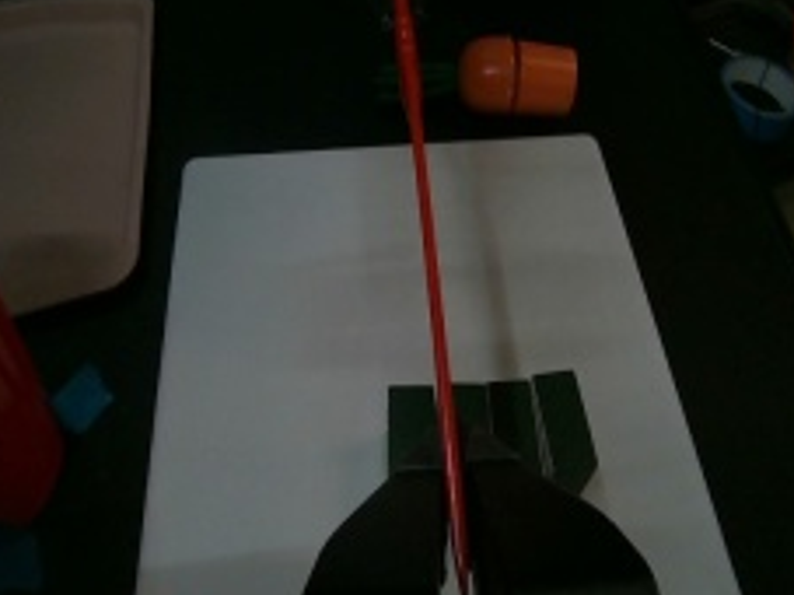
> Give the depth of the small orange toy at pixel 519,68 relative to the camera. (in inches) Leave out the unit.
13.5
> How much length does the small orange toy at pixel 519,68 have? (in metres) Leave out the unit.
0.075
